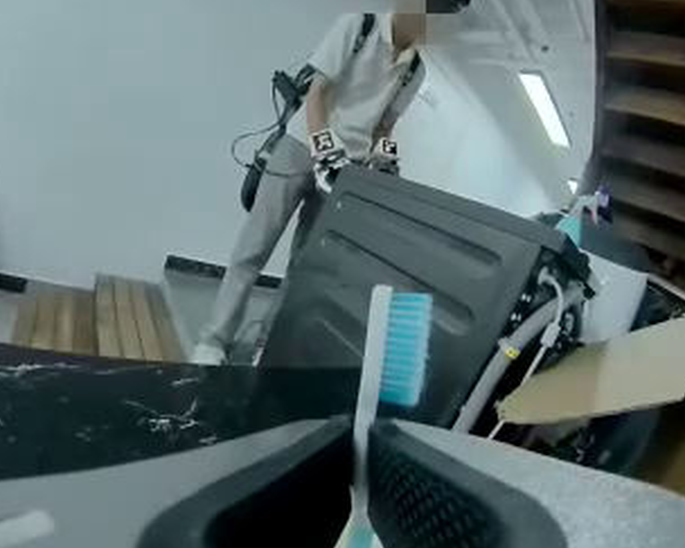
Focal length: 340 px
Guess how far the toothbrush at pixel column 366, row 546 is from the lens. Answer in a sentence.
Answer:
The toothbrush at pixel column 366, row 546 lies at roughly 4.3 inches from the camera.
What's the range from the camera to the spot at pixel column 467, row 91? Answer in a sentence.
Answer:
The camera is separated from the spot at pixel column 467, row 91 by 94.8 inches.
Depth estimate for the spot at pixel column 345, row 102, please. Answer in a sentence.
Answer:
The distance from the camera to the spot at pixel column 345, row 102 is 41.3 inches.
which of the spot at pixel column 305, row 228 and the spot at pixel column 188, row 246 does the camera see from farther away
Answer in a sentence.
Answer:
Of the pair the spot at pixel column 305, row 228 and the spot at pixel column 188, row 246, the one farther out is the spot at pixel column 188, row 246.
How much farther into the scene does the spot at pixel column 116, row 186 lie than the spot at pixel column 158, row 420? Answer in a sentence.
Answer:
In this image, the spot at pixel column 116, row 186 is behind the spot at pixel column 158, row 420 by roughly 49.9 inches.
Measure the straight-line distance from the toothbrush at pixel column 366, row 546 to the spot at pixel column 158, row 420. Answer in a sentence.
Answer:
As the crow flies, the toothbrush at pixel column 366, row 546 to the spot at pixel column 158, row 420 is 7.5 inches.
